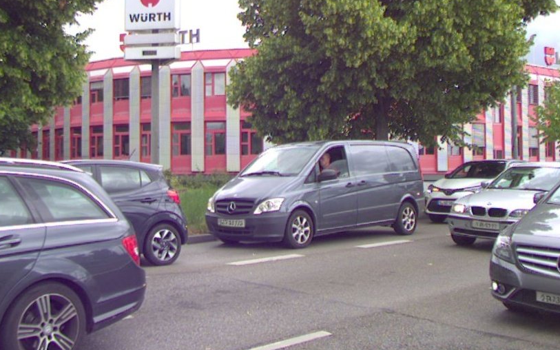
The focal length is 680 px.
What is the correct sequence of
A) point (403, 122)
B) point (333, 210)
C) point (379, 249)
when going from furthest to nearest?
point (403, 122)
point (333, 210)
point (379, 249)

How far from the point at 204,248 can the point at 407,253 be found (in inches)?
127

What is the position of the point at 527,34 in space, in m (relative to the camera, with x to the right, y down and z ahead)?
(7.66, -4.29, 22.59)

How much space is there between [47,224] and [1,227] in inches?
12.3

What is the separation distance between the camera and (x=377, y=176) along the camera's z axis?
13227 millimetres

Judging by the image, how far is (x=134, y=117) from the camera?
4121 cm

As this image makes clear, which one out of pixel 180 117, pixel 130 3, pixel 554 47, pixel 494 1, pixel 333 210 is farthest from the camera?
pixel 554 47

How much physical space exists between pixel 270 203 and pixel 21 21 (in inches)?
227

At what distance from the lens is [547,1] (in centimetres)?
2016

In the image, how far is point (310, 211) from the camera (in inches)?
467

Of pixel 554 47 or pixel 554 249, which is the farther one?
pixel 554 47

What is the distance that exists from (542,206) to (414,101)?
45.2ft

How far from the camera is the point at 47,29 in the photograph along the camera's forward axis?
40.5 ft

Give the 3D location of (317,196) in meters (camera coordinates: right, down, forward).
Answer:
(0.62, 0.36, 12.04)

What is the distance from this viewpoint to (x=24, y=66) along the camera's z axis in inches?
449

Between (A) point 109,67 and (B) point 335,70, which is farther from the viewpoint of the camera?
(A) point 109,67

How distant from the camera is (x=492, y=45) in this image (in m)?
18.2

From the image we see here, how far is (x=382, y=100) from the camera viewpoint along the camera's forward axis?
832 inches

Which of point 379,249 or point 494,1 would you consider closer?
point 379,249

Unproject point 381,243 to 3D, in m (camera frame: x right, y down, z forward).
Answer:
(1.64, 1.08, 11.72)

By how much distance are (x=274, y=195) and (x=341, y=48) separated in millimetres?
6678

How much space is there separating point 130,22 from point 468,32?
1383 centimetres

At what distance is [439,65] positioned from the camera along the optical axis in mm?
18671
